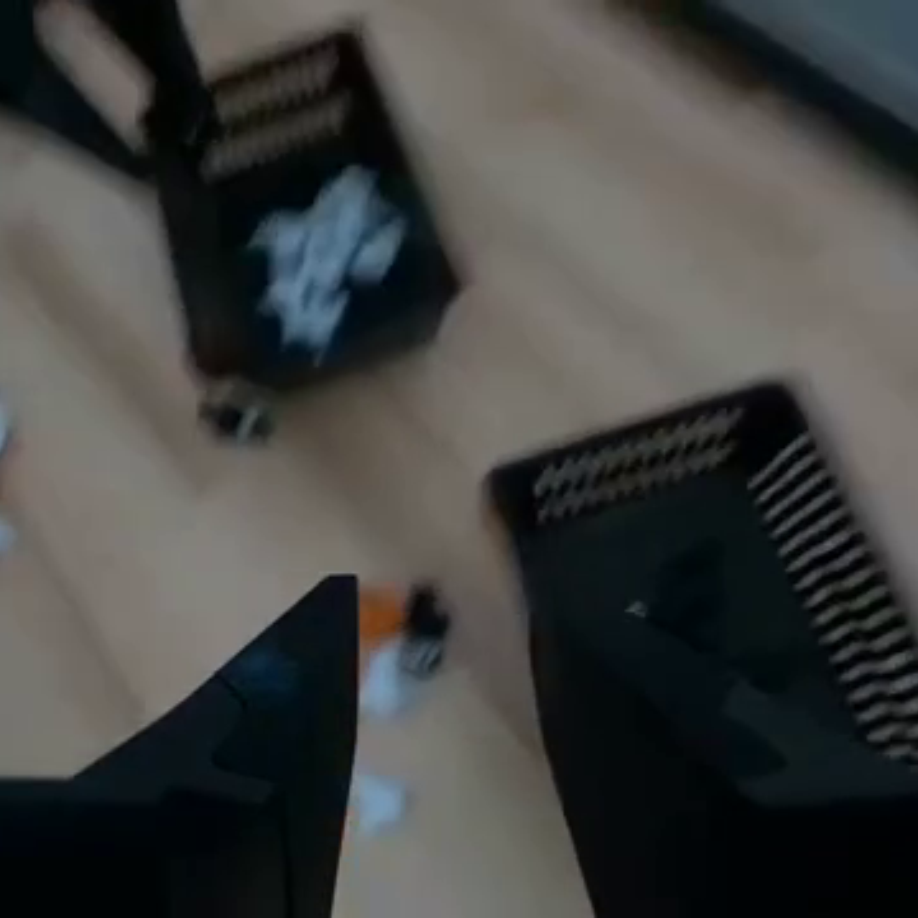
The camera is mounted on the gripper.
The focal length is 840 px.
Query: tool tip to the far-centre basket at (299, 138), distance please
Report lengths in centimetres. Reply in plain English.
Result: I'd put it at 36.0 cm.
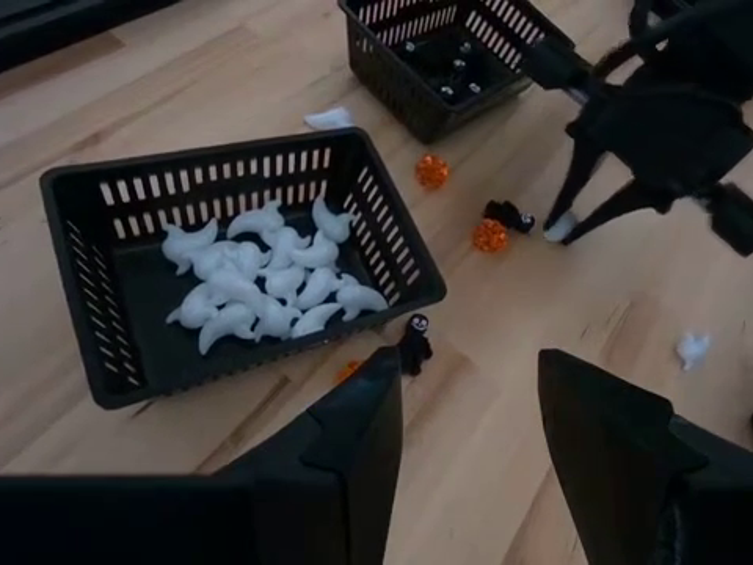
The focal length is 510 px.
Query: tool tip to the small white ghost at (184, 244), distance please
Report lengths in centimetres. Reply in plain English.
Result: I'd put it at 21.1 cm.
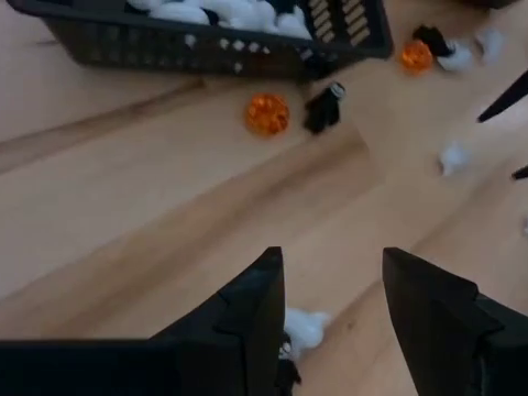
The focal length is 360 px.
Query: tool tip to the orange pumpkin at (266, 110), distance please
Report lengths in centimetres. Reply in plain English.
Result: I'd put it at 11.2 cm.
